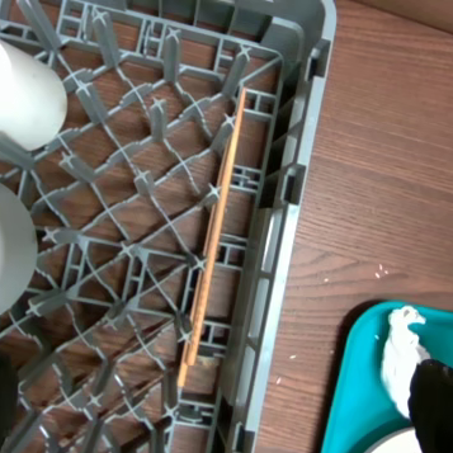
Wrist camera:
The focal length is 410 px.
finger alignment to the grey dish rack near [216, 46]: right by 0 millimeters, then up by 56 millimeters
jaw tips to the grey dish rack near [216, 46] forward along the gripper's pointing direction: 347 millimeters
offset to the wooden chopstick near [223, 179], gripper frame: right by 7 millimeters, then down by 38 millimeters, then forward by 245 millimeters
